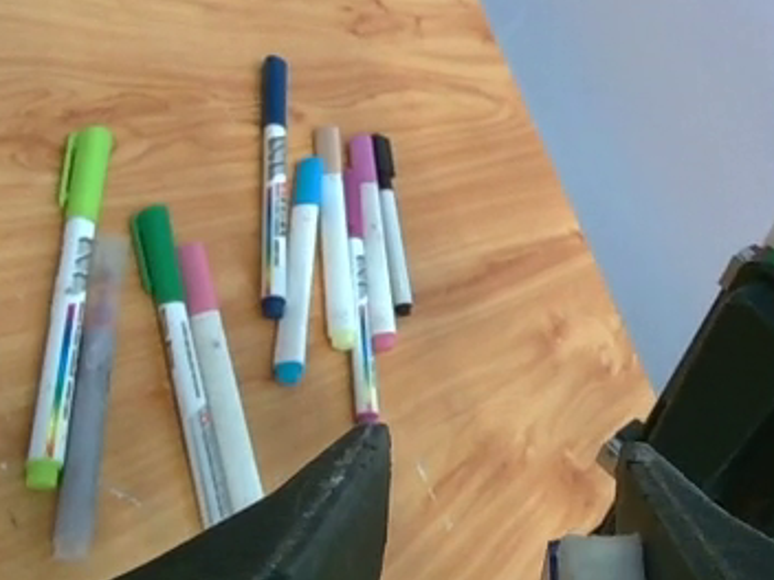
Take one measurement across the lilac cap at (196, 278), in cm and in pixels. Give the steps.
True span ≈ 2.7 cm
Edge pixels: (189, 245), (203, 310)
Apparent span = √((203 - 189)² + (310 - 245)²) = 66 px
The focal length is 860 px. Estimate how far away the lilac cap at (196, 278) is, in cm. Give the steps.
Distance from the camera = focal length · true span / apparent span = 860 · 2.7 / 66 = 35.2 cm
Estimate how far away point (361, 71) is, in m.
0.504
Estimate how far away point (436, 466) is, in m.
0.441
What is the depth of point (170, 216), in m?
0.355
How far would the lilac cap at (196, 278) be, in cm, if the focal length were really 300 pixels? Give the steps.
Distance from the camera = focal length · true span / apparent span = 300 · 2.7 / 66 = 12.3 cm
